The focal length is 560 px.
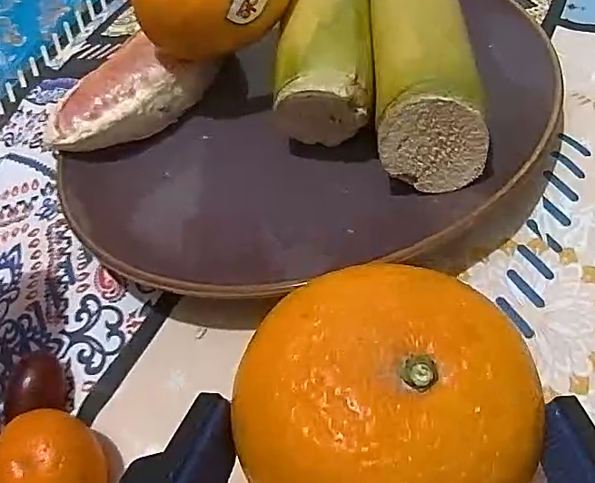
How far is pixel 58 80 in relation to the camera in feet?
0.911

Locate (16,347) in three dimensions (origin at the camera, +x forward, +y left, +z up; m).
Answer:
(0.180, 0.101, -0.036)

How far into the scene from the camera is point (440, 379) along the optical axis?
0.305 feet

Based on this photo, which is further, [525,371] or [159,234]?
[159,234]

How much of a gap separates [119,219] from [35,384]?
0.210 ft

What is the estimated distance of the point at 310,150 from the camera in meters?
0.197

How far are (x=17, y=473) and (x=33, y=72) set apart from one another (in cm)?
23.5

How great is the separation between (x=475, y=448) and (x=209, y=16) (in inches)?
6.22

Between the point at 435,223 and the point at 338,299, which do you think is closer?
the point at 338,299

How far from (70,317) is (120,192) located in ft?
0.159

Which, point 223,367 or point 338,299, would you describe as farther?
point 223,367

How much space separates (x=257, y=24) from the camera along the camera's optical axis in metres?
0.190

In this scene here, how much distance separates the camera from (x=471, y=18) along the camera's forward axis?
0.682ft

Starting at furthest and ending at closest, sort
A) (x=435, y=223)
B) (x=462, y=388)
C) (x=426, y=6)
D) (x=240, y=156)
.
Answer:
(x=240, y=156)
(x=426, y=6)
(x=435, y=223)
(x=462, y=388)

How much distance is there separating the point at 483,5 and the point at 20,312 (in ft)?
0.709

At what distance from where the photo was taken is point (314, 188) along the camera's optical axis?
186 mm

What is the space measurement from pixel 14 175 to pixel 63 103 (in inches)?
1.95

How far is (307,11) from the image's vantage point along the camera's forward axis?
19.3 cm

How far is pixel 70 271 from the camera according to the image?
19.3 centimetres

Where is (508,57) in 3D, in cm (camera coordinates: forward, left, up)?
(18.8, -7.5, 6.8)

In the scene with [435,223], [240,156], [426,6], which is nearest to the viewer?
[435,223]

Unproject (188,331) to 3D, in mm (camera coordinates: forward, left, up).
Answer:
(170, 34, -27)

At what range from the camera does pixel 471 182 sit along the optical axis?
0.162m
